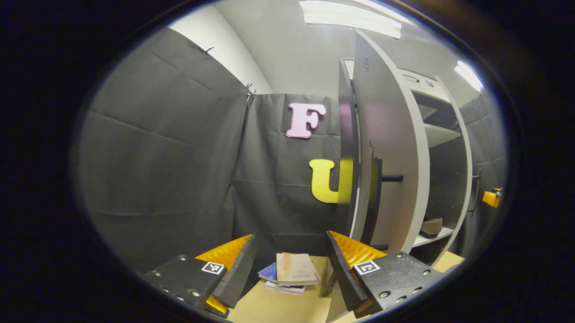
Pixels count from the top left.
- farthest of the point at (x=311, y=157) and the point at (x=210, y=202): the point at (x=311, y=157)
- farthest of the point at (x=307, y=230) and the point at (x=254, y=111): the point at (x=254, y=111)
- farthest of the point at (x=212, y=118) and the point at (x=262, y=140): the point at (x=262, y=140)
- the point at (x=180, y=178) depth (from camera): 582 mm
